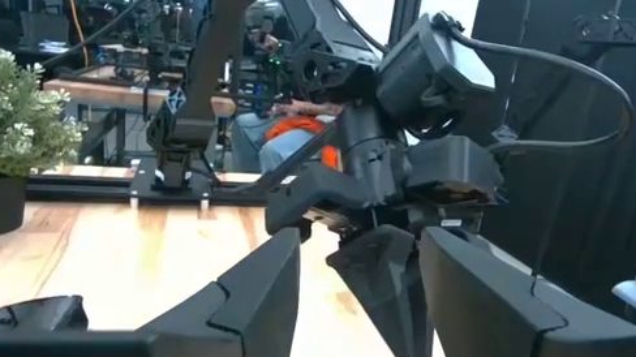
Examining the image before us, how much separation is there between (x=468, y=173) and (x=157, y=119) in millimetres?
527

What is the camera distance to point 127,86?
1.791m

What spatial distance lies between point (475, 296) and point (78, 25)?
4194mm

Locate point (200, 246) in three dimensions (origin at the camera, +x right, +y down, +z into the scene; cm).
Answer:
(-15.5, 9.0, 56.0)

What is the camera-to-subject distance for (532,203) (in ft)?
7.686

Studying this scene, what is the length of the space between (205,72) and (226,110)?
1.331 m

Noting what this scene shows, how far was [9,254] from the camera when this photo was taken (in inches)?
18.99

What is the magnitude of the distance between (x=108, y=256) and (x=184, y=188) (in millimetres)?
199

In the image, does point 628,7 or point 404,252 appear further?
point 628,7

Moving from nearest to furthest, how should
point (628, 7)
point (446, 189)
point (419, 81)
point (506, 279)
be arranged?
1. point (506, 279)
2. point (446, 189)
3. point (419, 81)
4. point (628, 7)

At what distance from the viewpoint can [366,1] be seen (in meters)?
3.575

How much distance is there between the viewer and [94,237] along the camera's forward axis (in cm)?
54.4

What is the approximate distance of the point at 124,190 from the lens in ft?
2.187

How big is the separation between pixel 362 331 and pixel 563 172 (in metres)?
2.137

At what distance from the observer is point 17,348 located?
36mm

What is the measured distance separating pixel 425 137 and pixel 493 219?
8.379ft

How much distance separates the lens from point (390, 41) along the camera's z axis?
68.5 cm

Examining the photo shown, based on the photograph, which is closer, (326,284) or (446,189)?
(446,189)

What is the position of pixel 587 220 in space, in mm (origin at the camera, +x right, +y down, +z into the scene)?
(1327, 209, 2045)

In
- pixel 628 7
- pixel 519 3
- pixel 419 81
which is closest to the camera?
pixel 419 81

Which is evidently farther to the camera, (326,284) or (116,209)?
(116,209)

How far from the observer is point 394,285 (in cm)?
24.5

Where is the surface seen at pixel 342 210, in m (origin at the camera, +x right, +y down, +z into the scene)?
(0.015, 0.019, 0.255)
